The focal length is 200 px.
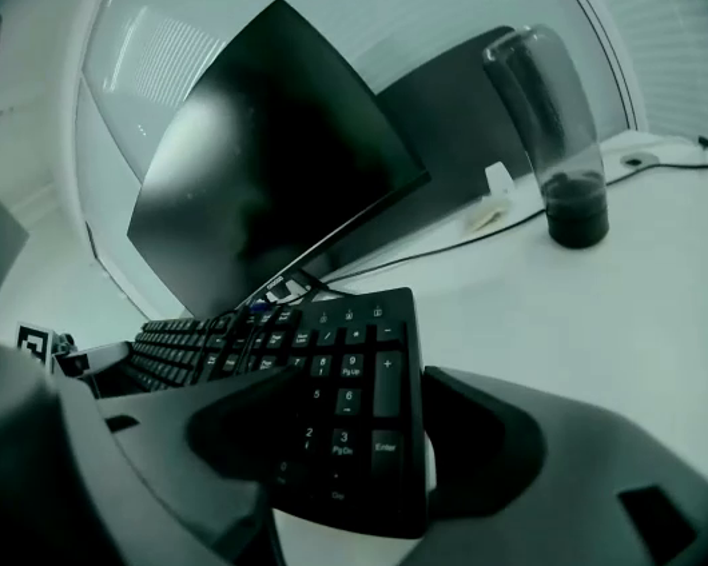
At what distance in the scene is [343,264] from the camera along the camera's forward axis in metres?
0.468

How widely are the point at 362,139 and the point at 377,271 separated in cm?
22.3

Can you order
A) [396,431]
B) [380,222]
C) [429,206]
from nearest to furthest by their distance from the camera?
[396,431], [429,206], [380,222]

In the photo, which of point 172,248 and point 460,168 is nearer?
point 460,168

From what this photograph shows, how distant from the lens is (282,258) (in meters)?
0.325

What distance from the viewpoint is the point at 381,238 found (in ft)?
1.320

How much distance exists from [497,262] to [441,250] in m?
0.093

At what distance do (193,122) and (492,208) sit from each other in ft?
1.603

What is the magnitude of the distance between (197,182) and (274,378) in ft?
1.206

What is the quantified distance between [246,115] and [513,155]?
416mm

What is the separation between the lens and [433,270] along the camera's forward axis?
0.895 ft

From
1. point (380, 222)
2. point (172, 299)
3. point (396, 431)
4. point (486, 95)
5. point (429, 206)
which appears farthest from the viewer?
point (172, 299)

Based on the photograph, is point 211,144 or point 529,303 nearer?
point 529,303

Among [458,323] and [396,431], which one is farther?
[458,323]

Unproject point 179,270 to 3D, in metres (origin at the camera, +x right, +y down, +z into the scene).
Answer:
(-0.394, -0.021, 0.375)

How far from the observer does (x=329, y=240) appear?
0.296 metres

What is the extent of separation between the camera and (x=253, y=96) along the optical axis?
0.645 feet

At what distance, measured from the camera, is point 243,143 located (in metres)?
0.233

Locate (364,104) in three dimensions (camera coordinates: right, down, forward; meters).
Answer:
(0.012, -0.220, 0.196)

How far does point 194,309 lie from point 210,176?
0.339 metres

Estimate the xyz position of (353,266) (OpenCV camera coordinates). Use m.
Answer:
(-0.002, -0.037, 0.447)

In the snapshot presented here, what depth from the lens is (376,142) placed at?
0.219 metres

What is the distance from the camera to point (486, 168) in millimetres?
262
